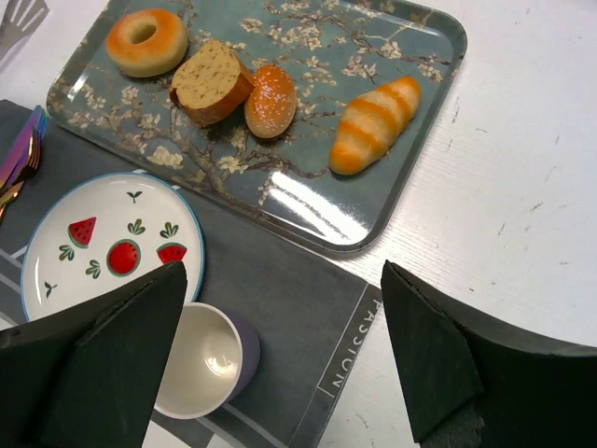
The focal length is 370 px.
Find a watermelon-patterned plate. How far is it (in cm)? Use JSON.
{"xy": [123, 224], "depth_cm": 40.6}
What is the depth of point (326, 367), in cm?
34.3
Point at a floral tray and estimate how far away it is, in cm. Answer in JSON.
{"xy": [340, 49], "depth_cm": 43.4}
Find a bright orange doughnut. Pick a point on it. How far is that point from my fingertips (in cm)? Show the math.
Where the fingertips would meet: at (283, 270), depth ≈ 14.9 cm
Bright orange doughnut: at (147, 41), depth ≈ 42.5 cm
Ahead = object depth − fingertip depth = 42.5 − 14.9 = 27.6 cm
Right of the fingertips ≈ -17.1 cm
Down from the fingertips ≈ -23.8 cm
Total distance = √(ahead² + right² + down²) = √(27.6² + (-17.1)² + (-23.8)²) = 40.3 cm
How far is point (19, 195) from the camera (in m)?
0.438
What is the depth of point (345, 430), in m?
0.335
